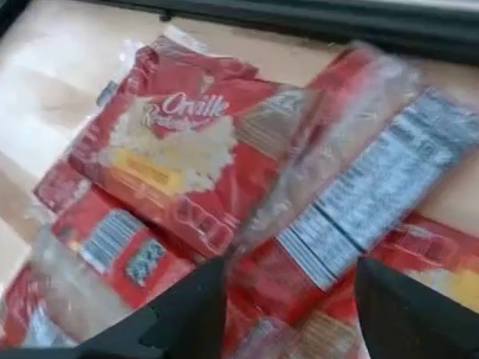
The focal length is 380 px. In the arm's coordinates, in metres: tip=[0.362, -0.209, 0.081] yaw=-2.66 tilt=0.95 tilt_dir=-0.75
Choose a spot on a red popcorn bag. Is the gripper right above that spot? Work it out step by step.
Red popcorn bag: pixel (195, 135)
Where the gripper would land: (348, 321)
Offset right in the image ≈ -0.074 m
Offset up in the image ≈ 0.113 m
Image right, in the arm's axes = (cos(yaw), sin(yaw)) = (cos(-2.66), sin(-2.66)) = (-0.886, -0.463)
Image up, in the arm's axes = (-sin(yaw), cos(yaw)) = (0.463, -0.886)
Move = offset right * image right + offset up * image up = -0.074 * (-0.886, -0.463) + 0.113 * (0.463, -0.886) = (0.118, -0.066) m
Goal = tip + move = (0.362, -0.209) + (0.118, -0.066) = (0.480, -0.275) m
Length of the move = sqrt(0.118^2 + (-0.066)^2) = 0.135 m
Lined up (within 0.02 m)? 0.135 >= 0.02, so no
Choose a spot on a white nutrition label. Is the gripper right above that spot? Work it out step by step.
White nutrition label: pixel (432, 134)
Where the gripper would land: (348, 321)
Offset right in the image ≈ 0.051 m
Offset up in the image ≈ 0.083 m
Image right, in the arm's axes = (cos(yaw), sin(yaw)) = (cos(-2.66), sin(-2.66)) = (-0.886, -0.463)
Image up, in the arm's axes = (-sin(yaw), cos(yaw)) = (0.463, -0.886)
Move = offset right * image right + offset up * image up = 0.051 * (-0.886, -0.463) + 0.083 * (0.463, -0.886) = (-0.007, -0.097) m
Goal = tip + move = (0.362, -0.209) + (-0.007, -0.097) = (0.355, -0.306) m
Length of the move = sqrt((-0.007)^2 + (-0.097)^2) = 0.097 m
Lined up (within 0.02 m)? 0.097 >= 0.02, so no
